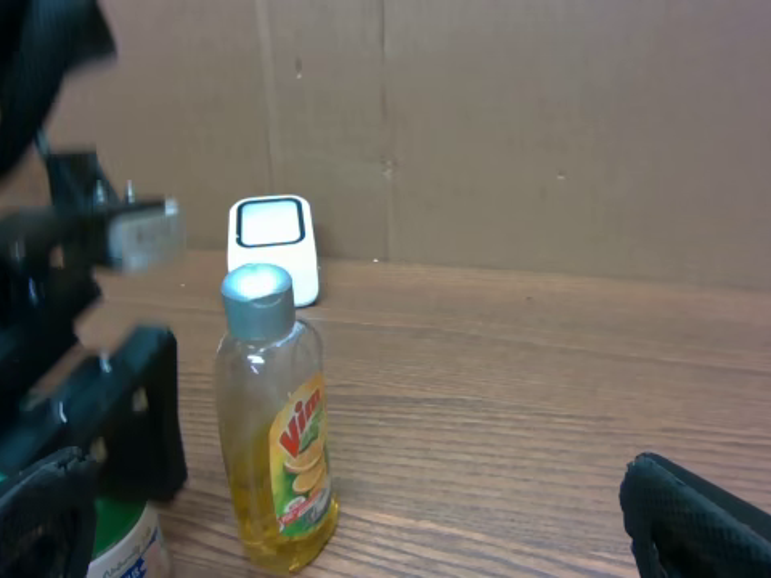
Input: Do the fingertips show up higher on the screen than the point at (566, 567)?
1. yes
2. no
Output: 1.
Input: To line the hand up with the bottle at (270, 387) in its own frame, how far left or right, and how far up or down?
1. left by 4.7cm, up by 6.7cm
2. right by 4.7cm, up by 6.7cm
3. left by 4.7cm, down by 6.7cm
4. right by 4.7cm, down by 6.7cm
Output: 3.
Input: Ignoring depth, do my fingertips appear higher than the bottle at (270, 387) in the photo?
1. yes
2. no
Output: 2.
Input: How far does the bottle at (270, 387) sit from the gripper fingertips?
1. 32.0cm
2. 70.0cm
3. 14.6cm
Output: 3.
